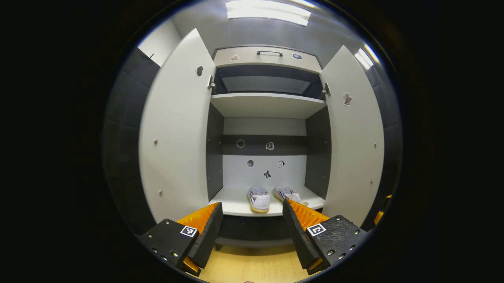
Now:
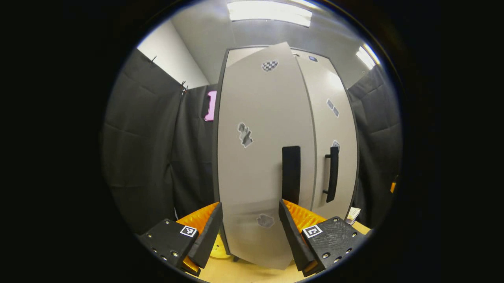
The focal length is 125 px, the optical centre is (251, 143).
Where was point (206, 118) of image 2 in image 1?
hidden
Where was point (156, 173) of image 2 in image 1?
hidden
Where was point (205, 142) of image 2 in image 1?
hidden
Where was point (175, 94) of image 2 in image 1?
hidden
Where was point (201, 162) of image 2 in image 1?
hidden
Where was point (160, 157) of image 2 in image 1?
hidden
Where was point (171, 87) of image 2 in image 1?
hidden
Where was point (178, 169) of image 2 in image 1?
hidden
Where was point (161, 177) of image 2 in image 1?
hidden
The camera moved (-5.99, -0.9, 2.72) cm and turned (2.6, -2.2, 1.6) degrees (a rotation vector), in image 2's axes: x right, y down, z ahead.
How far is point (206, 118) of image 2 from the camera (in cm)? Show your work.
In image 1: hidden, so can't triangulate
Depth by eye ≈ 108.3 cm
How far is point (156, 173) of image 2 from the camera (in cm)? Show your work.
In image 1: hidden, so can't triangulate
Depth by eye ≈ 83.8 cm
